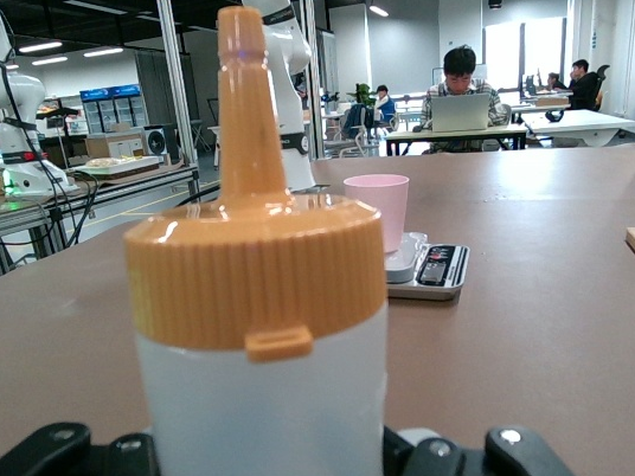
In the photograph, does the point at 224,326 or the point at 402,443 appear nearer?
the point at 224,326

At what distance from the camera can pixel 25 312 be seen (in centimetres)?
56.4

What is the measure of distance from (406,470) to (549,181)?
108.5 centimetres

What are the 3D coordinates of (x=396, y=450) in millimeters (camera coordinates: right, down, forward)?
(20, 55, 117)

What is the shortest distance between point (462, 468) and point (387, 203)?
0.418 meters

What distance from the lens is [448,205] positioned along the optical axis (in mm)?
898

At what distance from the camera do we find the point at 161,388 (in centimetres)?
8.3

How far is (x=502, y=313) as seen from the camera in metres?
0.448

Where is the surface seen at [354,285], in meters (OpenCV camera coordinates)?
(0.007, 0.009, 0.083)

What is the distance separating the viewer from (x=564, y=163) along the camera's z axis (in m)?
1.256

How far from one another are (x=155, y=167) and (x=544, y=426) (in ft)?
6.625

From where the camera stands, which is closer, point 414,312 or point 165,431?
point 165,431

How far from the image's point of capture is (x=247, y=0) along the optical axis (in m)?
1.050

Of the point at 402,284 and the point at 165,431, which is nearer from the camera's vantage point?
the point at 165,431

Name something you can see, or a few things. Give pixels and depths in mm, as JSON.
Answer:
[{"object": "bottle", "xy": [261, 412], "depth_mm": 78}]

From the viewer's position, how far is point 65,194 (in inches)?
59.60

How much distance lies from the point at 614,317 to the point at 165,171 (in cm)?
186.0

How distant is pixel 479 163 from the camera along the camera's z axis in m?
1.387
